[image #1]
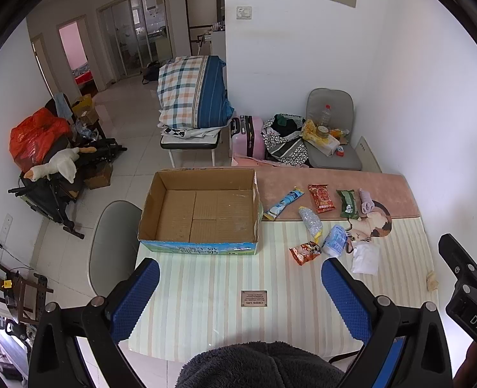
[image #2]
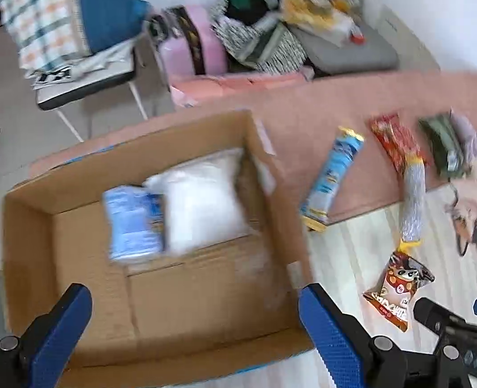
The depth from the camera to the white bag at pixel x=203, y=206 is 30.2 centimeters.
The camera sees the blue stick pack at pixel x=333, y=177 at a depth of 36.6 centimeters.
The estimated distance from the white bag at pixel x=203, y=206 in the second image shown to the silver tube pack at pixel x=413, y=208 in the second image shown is 29.7 centimeters.
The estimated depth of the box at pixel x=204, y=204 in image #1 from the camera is 67.2 centimeters.
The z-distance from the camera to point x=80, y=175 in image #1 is 149.3 centimeters.
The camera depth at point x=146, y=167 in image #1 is 176.9 centimeters.
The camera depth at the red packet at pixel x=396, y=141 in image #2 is 38.0 centimeters.
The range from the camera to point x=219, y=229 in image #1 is 62.0 centimeters.
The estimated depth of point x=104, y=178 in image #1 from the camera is 159.7 centimeters.
